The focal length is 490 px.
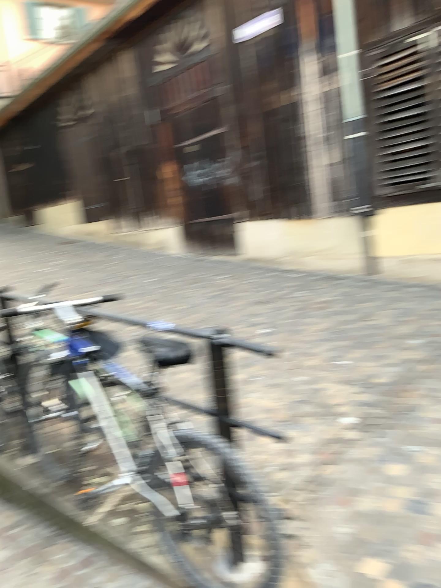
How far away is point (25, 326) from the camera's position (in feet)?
8.84

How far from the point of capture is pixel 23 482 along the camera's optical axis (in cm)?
270

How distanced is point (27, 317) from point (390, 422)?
2.18m

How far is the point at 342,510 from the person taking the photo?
88.1 inches

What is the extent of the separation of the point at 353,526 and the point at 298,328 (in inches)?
107

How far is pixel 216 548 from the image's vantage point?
1.92 metres

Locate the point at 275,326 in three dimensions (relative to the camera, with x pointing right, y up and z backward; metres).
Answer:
(0.54, -0.34, -4.89)

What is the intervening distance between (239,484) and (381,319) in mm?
3331

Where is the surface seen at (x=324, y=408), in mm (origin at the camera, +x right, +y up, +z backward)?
(660, -750, -3160)

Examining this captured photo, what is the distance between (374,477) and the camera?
244 centimetres

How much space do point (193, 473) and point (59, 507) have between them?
0.80m

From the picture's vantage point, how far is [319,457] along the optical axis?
2.66 meters

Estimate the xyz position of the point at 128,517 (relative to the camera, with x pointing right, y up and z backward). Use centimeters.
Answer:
(-41, -99, -217)

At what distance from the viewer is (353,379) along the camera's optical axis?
354cm

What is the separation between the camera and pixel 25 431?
2805 mm

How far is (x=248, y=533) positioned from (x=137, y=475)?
0.50 metres

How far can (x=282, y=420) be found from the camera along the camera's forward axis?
10.1 feet
